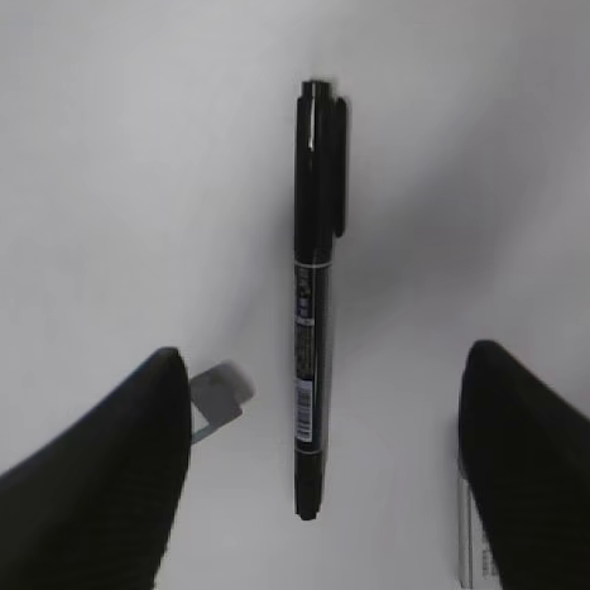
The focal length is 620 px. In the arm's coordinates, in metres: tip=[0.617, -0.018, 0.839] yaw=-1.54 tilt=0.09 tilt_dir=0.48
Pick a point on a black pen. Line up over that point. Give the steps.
Black pen: pixel (320, 211)
Going straight down, the gripper lands at: (332, 280)
Error right in the image ≈ -0.003 m
Error up in the image ≈ 0.022 m
Image right, in the arm's axes = (cos(yaw), sin(yaw)) = (cos(-1.54), sin(-1.54)) = (0.031, -1.000)
Image up, in the arm's axes = (-sin(yaw), cos(yaw)) = (1.000, 0.031)
Move = error right × image right + error up × image up = -0.003 × (0.031, -1.000) + 0.022 × (1.000, 0.031) = (0.022, 0.004) m
Target = tip + move = (0.617, -0.018) + (0.022, 0.004) = (0.639, -0.014) m
Distance to move = √(0.022² + 0.004²) = 0.022 m
Lined up already (within 0.02 m)? 0.022 ≥ 0.02, so no
